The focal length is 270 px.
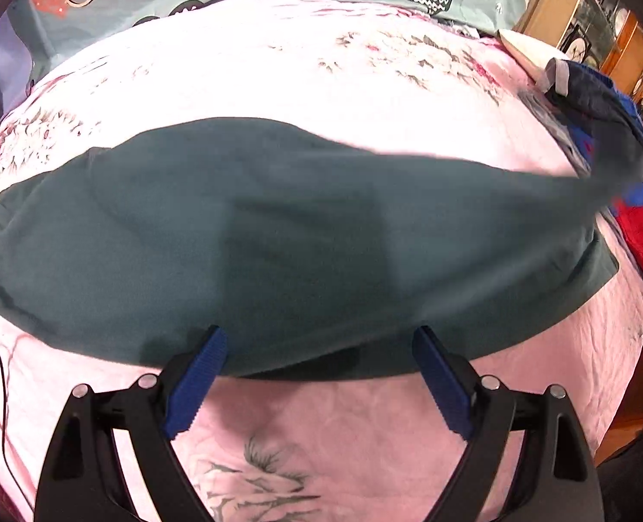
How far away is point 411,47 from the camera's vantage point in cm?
29.1

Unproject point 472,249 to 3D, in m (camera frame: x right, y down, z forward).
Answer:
(0.101, -0.007, 0.157)

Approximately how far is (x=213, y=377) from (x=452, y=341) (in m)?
0.13

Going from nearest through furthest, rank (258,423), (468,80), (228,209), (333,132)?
(258,423), (228,209), (333,132), (468,80)

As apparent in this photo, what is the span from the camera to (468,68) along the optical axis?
0.31 metres

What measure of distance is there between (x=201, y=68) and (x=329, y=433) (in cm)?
34.4

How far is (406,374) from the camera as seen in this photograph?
0.13 meters

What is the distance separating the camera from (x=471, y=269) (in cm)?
15.2

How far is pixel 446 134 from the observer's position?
0.21 meters

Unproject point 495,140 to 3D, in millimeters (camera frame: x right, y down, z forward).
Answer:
(197, -135, 229)

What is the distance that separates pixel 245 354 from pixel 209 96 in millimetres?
223

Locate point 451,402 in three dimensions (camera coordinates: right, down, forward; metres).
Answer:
(0.043, 0.047, 0.070)

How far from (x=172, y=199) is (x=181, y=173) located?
19 mm

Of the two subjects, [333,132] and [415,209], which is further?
[333,132]

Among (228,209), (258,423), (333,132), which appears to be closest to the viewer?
(258,423)

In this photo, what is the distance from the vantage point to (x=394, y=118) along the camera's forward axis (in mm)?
210

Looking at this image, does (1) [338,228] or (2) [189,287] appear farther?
(1) [338,228]

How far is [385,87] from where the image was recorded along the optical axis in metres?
0.23

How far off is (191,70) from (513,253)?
0.36 meters

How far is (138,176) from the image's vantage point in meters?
0.14

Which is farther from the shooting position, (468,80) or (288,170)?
(468,80)

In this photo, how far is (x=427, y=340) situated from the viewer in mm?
99

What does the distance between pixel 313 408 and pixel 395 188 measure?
139 mm
